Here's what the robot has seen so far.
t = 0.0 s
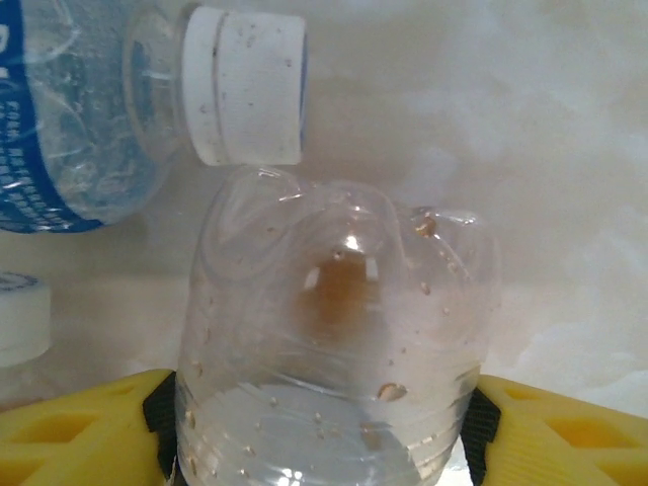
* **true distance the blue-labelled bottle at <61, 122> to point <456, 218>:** 97 mm
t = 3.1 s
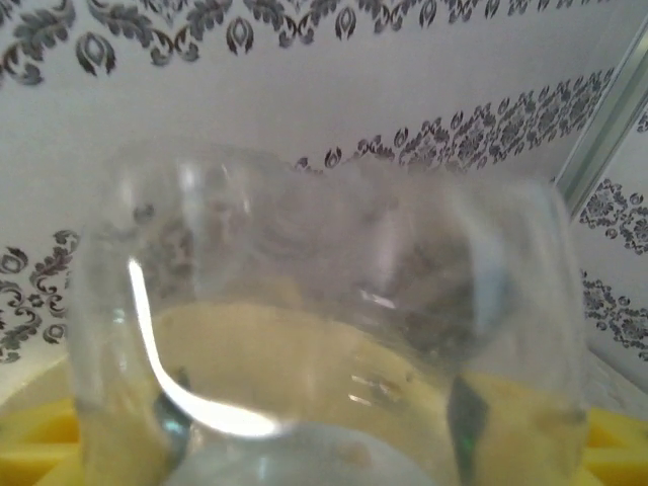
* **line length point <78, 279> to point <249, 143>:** 111 mm
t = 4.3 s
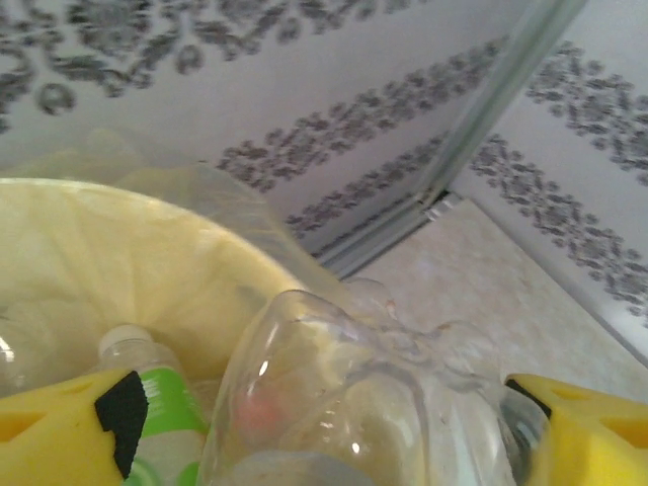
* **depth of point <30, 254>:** 175 mm
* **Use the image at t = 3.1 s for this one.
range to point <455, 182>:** 364 mm
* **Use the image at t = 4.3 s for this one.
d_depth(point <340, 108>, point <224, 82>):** 96 mm
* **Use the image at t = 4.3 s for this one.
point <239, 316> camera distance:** 201 mm
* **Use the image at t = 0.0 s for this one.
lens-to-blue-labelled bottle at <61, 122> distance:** 63 mm
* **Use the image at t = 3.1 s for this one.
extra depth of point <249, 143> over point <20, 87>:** 70 mm
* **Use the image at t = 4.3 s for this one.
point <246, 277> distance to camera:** 171 mm
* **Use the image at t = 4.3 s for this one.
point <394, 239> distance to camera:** 548 mm
